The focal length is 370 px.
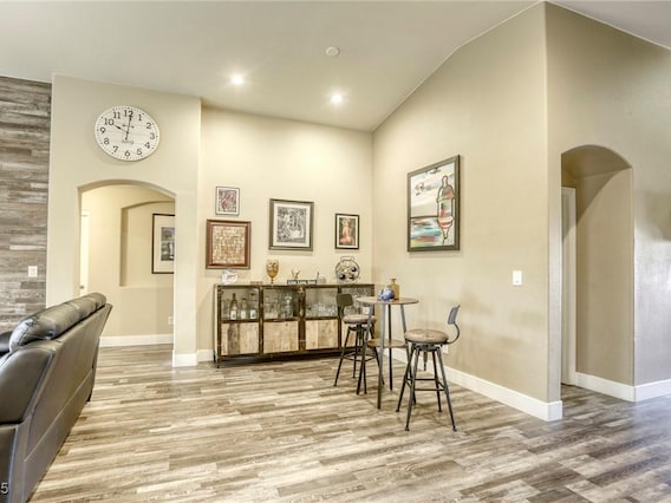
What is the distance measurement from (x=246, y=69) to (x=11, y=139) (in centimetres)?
285

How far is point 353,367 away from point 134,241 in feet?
13.3

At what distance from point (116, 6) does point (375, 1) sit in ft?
7.58

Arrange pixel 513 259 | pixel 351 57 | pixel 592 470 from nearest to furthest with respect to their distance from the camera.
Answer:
pixel 592 470
pixel 513 259
pixel 351 57

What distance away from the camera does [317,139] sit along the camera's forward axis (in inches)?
220

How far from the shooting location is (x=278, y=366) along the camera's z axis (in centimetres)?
469

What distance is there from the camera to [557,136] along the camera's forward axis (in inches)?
129

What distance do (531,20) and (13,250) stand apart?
587 centimetres

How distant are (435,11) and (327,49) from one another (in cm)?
112

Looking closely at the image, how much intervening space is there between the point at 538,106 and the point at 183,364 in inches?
185

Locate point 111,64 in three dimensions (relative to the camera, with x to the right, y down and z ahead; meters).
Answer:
(-2.47, -2.06, 4.00)

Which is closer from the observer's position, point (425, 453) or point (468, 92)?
point (425, 453)

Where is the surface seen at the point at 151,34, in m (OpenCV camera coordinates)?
(-1.82, -2.14, 3.60)

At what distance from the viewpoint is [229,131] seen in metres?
5.09

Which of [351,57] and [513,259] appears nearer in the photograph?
[513,259]

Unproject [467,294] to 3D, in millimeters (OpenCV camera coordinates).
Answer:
(1396, 459, 4022)

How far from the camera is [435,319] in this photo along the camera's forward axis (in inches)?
176

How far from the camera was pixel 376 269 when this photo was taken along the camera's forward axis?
18.8ft

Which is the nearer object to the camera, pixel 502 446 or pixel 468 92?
pixel 502 446

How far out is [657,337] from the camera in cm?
387

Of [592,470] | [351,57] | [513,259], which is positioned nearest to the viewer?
[592,470]

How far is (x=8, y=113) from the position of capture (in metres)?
4.15

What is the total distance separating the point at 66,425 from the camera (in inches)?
98.8
